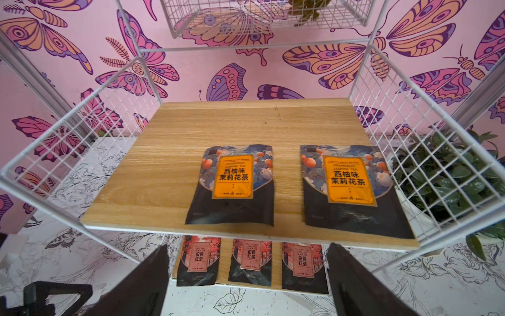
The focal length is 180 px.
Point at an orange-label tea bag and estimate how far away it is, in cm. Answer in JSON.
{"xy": [348, 182], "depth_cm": 16.6}
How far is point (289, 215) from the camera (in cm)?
15.5
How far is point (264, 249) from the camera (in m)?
0.356
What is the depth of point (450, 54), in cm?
41.1
